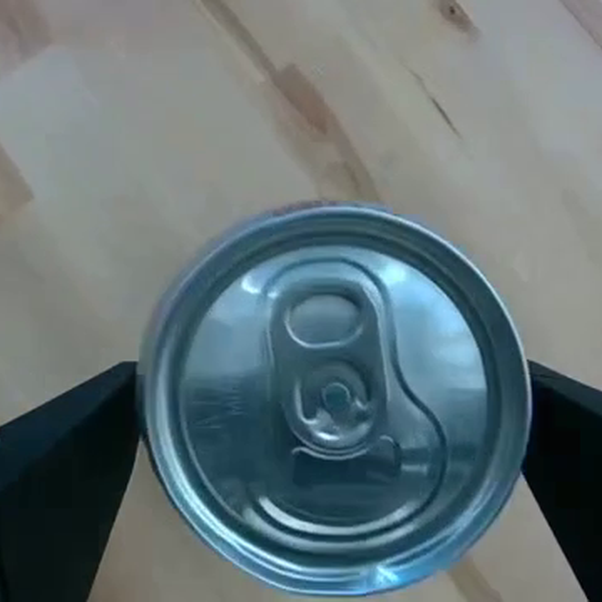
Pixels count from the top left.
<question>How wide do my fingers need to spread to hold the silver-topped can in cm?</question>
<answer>6.4</answer>
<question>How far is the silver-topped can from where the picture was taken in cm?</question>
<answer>9.1</answer>
